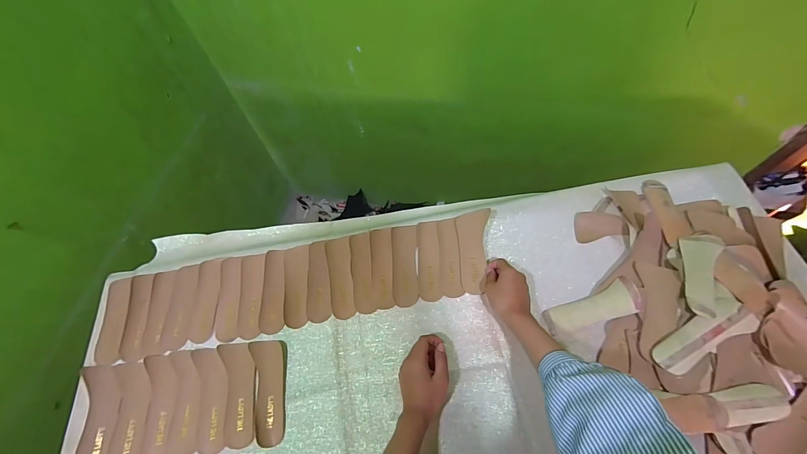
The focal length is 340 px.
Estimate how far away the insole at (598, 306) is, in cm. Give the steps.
Edge pixels: (548, 330), (639, 291)
Physical size ≈ 15.6 cm
Size in the image = √((639 − 548)² + (330 − 291)²) = 99 px
Depth = focal length × physical size / size in the image = 340 × 15.6 / 99 = 53.6 cm
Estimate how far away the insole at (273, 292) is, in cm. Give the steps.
Edge pixels: (272, 251), (271, 334)
Physical size ≈ 14.8 cm
Size in the image = √((272 − 271)² + (334 − 251)²) = 83 px
Depth = focal length × physical size / size in the image = 340 × 14.8 / 83 = 60.6 cm
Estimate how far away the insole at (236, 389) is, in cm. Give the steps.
Edge pixels: (234, 343), (243, 448)
Physical size ≈ 16.5 cm
Size in the image = √((243 − 234)² + (448 − 343)²) = 105 px
Depth = focal length × physical size / size in the image = 340 × 16.5 / 105 = 53.4 cm
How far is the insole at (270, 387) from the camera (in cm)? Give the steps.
Edge pixels: (267, 341), (274, 446)
Physical size ≈ 16.7 cm
Size in the image = √((274 − 267)² + (446 − 341)²) = 105 px
Depth = focal length × physical size / size in the image = 340 × 16.7 / 105 = 54.1 cm
